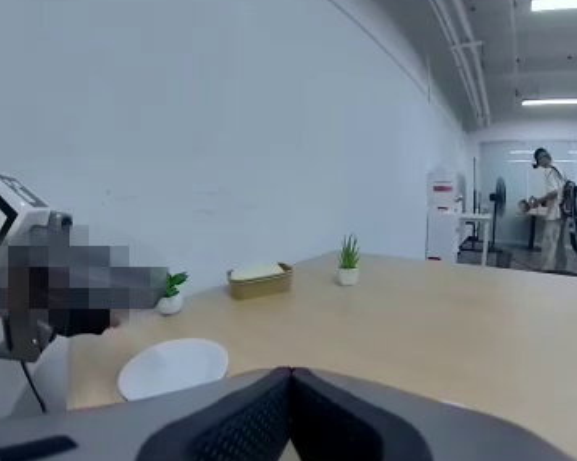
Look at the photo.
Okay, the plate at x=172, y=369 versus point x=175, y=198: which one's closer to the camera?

the plate at x=172, y=369

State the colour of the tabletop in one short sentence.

The tabletop is a light wood tan.

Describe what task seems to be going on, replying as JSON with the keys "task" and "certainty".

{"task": "a robot arm seems to be working at a table with tableware and small potted plants", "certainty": "low"}

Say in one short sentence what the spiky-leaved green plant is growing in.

The spiky-leaved plant is in a small white pot.

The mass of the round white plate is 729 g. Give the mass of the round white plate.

729 g

